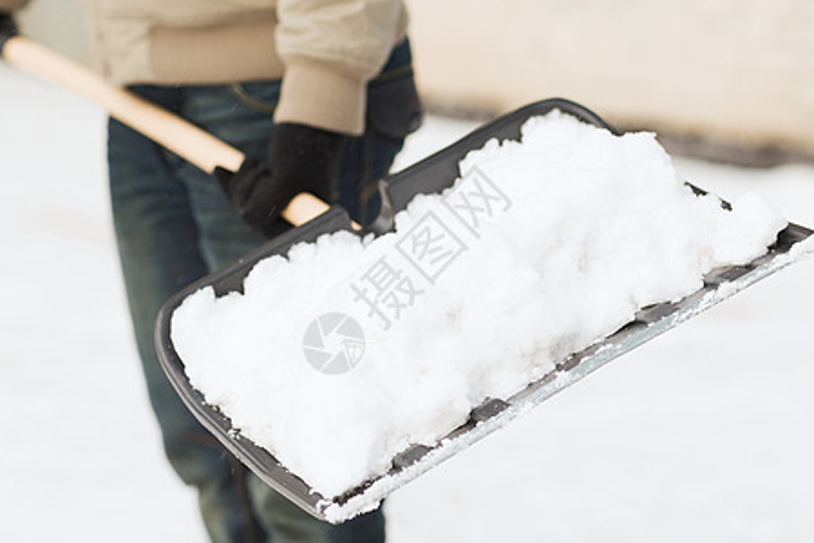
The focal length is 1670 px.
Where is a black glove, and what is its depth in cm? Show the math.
Position in the image: (283, 174)
Edge pixels: (239, 210), (339, 134)
Span in the image = √((339 - 239)² + (210 - 134)²) = 126 px
Real span ≈ 12.0 cm
Depth = focal length · real span / span in the image = 1670 · 12.0 / 126 = 159.0 cm
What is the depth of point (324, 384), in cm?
132.9
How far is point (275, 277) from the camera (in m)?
1.477
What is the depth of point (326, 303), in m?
1.399
